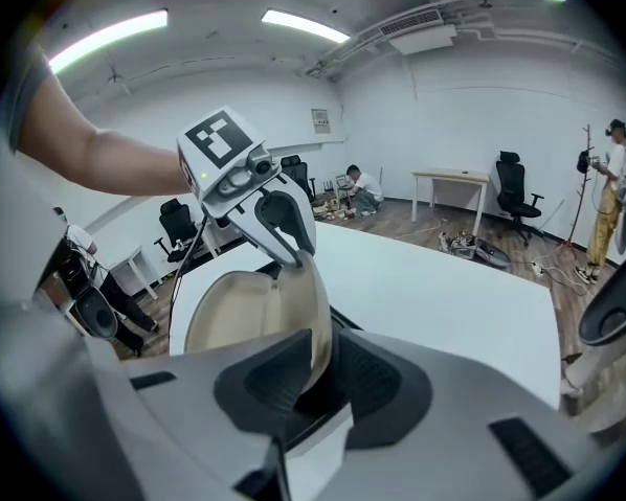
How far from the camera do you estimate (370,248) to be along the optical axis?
43.2 centimetres

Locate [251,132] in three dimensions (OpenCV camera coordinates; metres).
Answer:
(-0.067, -0.127, 0.142)

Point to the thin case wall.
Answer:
(245,311)

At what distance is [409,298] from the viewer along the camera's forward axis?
264 mm

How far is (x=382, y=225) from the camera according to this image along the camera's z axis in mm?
2233

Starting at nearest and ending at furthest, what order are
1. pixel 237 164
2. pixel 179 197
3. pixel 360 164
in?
1. pixel 237 164
2. pixel 179 197
3. pixel 360 164

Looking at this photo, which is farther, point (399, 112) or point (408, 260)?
point (399, 112)

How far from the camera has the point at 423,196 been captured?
2.534 meters

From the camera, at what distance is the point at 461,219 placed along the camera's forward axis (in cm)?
186.8

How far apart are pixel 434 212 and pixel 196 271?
310.1 cm

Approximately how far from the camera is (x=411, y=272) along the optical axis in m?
0.318

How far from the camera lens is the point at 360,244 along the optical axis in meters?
0.460

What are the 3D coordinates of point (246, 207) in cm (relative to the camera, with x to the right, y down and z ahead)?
(-7.4, -4.7, 16.6)

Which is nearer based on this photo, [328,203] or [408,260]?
[408,260]

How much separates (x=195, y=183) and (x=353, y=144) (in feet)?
13.502

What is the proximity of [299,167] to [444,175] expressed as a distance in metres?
2.193

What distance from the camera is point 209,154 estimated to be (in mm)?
125

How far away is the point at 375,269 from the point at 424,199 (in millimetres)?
3117
